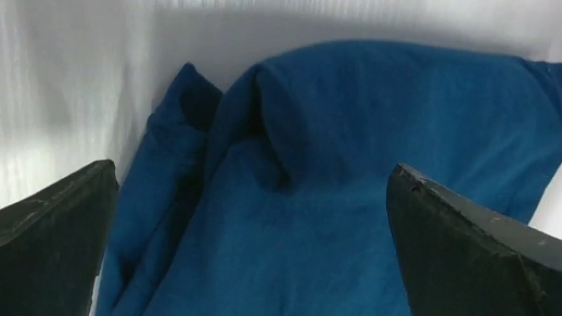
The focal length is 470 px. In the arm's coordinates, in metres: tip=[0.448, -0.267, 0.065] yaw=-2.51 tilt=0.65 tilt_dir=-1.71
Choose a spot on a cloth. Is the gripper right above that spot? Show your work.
Cloth: at (253, 289)
Going straight down, the gripper lands at: (218, 148)
Offset right in the image ≈ 0.013 m
Offset up in the image ≈ -0.067 m
Image right, in the arm's axes = (cos(yaw), sin(yaw)) = (cos(-2.51), sin(-2.51)) = (-0.807, -0.590)
Image up, in the arm's axes = (-sin(yaw), cos(yaw)) = (0.590, -0.807)
Move = offset right × image right + offset up × image up = 0.013 × (-0.807, -0.590) + (-0.067) × (0.590, -0.807) = (-0.050, 0.046) m
Target = tip + move = (0.448, -0.267) + (-0.050, 0.046) = (0.398, -0.221) m
Distance to move = √((-0.050)² + 0.046²) = 0.068 m
Lined up (within 0.02 m)? 0.068 ≥ 0.02, so no
